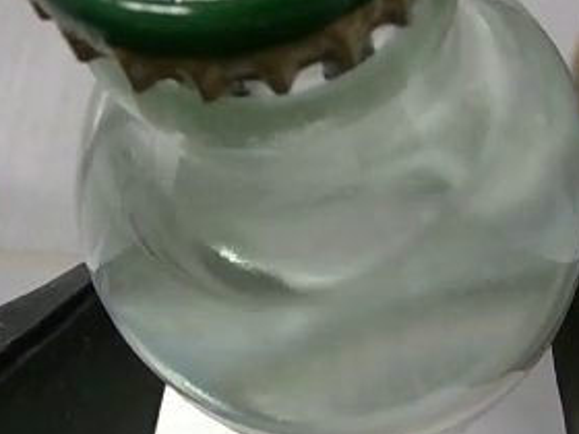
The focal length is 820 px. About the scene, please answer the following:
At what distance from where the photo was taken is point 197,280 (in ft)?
0.33

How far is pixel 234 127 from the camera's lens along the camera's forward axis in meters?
0.08

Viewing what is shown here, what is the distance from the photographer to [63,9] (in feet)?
0.21

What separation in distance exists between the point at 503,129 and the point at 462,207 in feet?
0.04

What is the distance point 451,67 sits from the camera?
8.9 centimetres

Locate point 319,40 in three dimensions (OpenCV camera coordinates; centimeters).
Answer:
(0.2, -1.4, 6.4)

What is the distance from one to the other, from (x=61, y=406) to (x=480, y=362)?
5.1cm

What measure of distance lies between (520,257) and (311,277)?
0.089ft

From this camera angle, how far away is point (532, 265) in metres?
0.10

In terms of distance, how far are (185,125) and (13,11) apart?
0.846 feet

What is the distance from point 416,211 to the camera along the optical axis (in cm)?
9.4

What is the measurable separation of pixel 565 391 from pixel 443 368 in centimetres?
3.7

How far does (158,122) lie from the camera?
0.08 m

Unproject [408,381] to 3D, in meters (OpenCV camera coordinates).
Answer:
(0.015, 0.020, 0.101)

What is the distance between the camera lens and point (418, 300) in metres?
0.10

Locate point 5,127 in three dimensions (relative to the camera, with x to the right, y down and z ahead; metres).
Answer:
(-0.097, -0.032, 0.292)

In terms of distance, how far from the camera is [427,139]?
9.0 cm
